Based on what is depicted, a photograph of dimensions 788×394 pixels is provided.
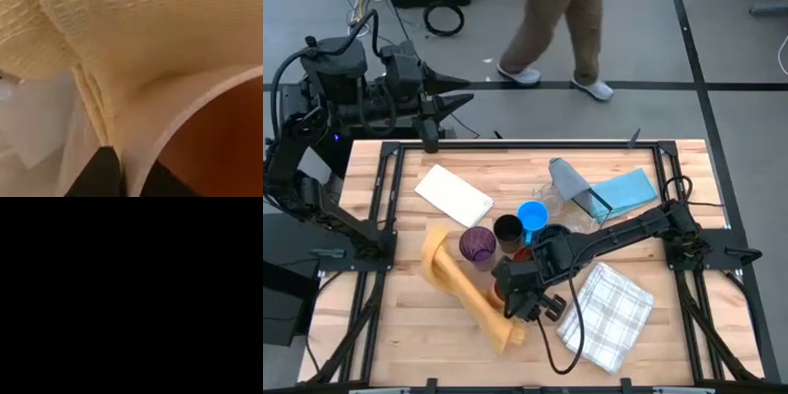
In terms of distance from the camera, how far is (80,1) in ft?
0.29

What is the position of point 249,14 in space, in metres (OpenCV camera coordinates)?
(0.031, -0.022, 0.103)

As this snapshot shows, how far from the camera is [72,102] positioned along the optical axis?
0.833 feet

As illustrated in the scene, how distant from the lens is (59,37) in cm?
11.0

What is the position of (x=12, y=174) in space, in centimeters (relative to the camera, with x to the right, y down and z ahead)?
(-7.8, 4.9, 23.9)

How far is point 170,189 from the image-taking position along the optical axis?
7.9 cm

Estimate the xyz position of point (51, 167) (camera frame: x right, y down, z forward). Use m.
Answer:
(-0.054, 0.046, 0.247)

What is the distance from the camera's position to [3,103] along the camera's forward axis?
24.0cm

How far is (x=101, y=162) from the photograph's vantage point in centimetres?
9.3

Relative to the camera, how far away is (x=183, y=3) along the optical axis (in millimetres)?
96

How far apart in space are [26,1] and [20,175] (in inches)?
6.71

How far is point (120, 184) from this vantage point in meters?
0.08

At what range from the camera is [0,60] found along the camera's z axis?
0.11 meters

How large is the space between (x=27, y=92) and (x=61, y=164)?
0.05m
